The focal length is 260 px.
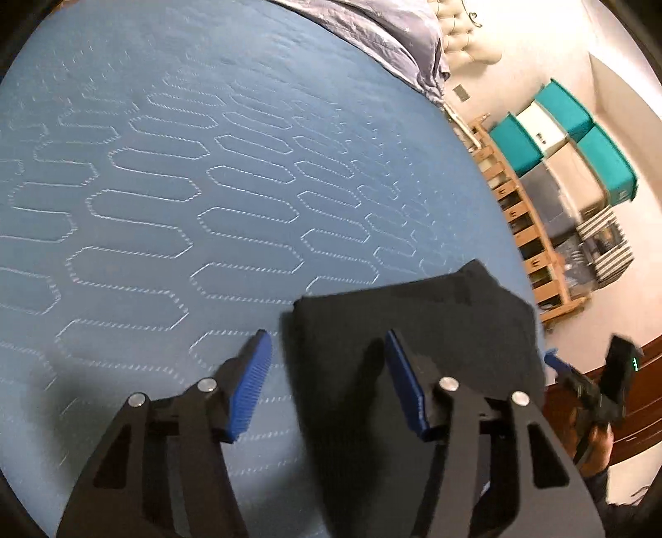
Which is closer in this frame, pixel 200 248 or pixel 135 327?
pixel 135 327

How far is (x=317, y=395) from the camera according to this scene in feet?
0.374

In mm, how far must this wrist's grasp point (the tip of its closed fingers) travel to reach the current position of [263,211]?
83

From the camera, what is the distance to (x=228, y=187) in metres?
0.135

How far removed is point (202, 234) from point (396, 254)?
0.155 m

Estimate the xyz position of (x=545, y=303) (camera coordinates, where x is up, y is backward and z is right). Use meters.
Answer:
(-0.199, -1.269, 1.466)

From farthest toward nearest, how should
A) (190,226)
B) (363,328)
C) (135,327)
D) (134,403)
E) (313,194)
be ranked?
(313,194) → (363,328) → (190,226) → (135,327) → (134,403)

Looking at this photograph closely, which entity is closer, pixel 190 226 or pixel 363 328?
pixel 190 226

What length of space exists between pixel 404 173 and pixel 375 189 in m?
0.092

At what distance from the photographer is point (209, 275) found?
0.363 feet

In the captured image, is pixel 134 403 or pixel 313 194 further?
pixel 313 194

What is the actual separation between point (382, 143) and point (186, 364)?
0.328 m

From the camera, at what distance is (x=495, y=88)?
137.8 cm

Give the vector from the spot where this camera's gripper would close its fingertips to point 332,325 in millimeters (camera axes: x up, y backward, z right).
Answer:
(8, 0, 2)

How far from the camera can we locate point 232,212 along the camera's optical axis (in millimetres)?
131

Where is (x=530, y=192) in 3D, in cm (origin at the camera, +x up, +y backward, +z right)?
(60.3, -138.6, 148.0)

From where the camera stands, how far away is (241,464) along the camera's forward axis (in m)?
0.081

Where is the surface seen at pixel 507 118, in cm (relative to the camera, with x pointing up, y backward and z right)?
(132.3, -147.8, 151.0)

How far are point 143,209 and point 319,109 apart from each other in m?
0.228

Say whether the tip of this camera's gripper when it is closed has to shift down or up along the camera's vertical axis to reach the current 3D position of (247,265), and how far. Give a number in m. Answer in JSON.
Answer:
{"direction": "up", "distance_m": 0.039}

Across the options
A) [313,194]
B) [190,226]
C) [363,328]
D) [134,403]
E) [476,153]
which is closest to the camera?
[134,403]

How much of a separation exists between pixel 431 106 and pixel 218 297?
3.936 feet

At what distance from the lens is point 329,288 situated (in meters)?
0.155

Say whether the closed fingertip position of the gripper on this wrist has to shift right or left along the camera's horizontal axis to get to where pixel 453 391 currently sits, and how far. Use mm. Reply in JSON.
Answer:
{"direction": "right", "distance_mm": 39}

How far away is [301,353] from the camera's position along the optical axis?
0.121 meters

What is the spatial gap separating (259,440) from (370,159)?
273 millimetres

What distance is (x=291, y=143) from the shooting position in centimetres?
19.0
